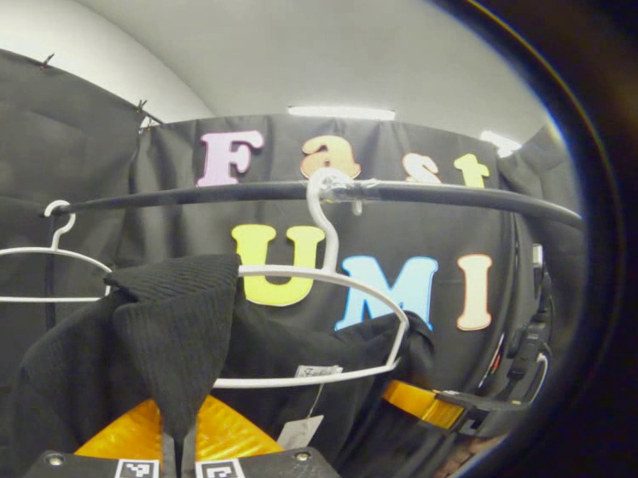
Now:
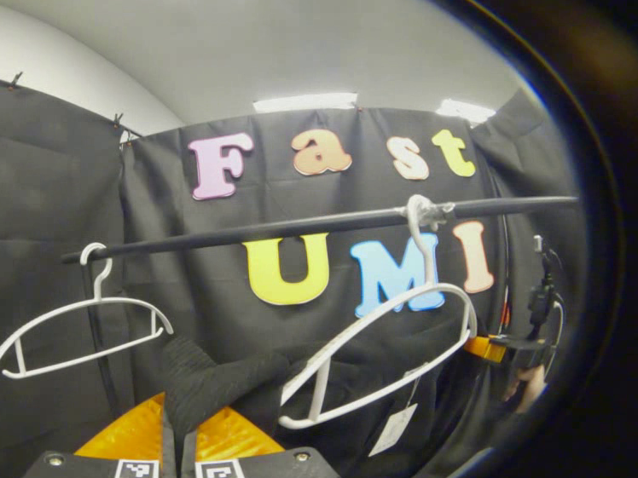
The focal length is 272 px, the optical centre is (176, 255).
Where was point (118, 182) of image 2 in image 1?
[129, 163]
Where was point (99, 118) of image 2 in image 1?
[123, 102]
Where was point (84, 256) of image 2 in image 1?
[48, 209]
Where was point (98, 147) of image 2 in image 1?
[117, 129]
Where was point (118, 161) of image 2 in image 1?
[134, 144]
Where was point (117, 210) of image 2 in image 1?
[123, 188]
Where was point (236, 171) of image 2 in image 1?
[242, 167]
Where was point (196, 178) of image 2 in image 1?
[202, 168]
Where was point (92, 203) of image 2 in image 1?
[101, 178]
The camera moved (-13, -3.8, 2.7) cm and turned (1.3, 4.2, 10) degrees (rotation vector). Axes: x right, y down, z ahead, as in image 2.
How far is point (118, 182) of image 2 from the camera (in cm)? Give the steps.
Match in image 1: (129, 163)
Lens distortion: too large to triangulate
Depth by eye: about 126.3 cm
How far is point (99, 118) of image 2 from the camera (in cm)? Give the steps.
Match in image 1: (123, 102)
Lens distortion: too large to triangulate
Depth by eye: about 123.6 cm
